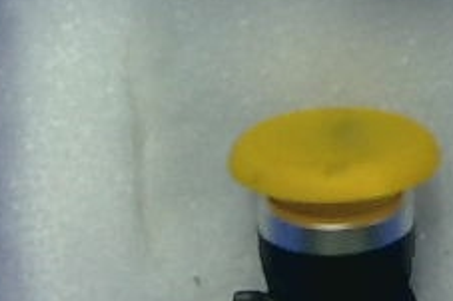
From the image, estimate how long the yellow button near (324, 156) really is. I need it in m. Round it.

Approximately 0.04 m.

